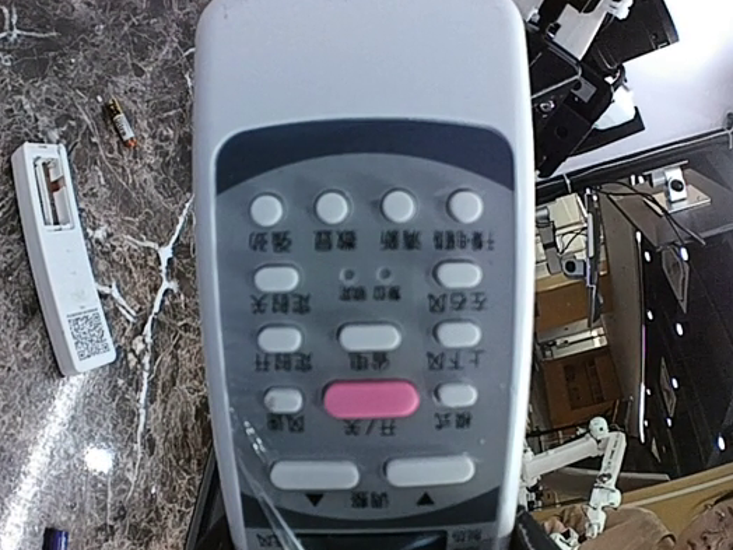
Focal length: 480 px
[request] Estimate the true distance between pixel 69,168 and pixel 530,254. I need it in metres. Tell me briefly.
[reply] Looks like 0.332 m.
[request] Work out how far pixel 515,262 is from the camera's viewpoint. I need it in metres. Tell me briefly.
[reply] Maybe 0.069 m.
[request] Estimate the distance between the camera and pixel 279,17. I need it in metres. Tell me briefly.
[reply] Estimated at 0.066 m.
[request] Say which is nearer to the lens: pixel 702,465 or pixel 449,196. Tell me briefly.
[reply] Should be pixel 449,196.
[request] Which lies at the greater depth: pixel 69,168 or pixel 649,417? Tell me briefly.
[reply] Looks like pixel 649,417.
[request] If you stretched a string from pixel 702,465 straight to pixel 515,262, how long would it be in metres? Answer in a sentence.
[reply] It comes to 6.012 m.
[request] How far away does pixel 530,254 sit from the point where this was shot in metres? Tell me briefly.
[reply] 0.070 m, roughly.
